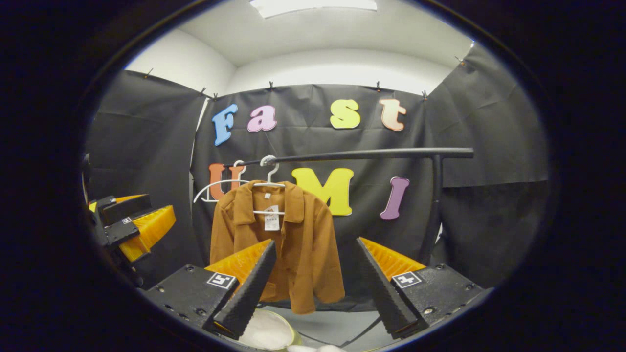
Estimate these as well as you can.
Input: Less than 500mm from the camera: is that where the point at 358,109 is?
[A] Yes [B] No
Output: [B] No
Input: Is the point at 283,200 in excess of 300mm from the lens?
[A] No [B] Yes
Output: [B] Yes
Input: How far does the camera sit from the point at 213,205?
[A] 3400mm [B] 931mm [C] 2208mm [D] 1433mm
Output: [B] 931mm
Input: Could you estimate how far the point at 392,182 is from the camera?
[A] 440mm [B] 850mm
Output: [B] 850mm
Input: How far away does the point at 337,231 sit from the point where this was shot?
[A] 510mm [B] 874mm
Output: [B] 874mm
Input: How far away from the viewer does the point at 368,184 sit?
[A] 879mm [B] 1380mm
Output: [A] 879mm
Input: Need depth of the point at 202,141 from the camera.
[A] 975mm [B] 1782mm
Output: [A] 975mm
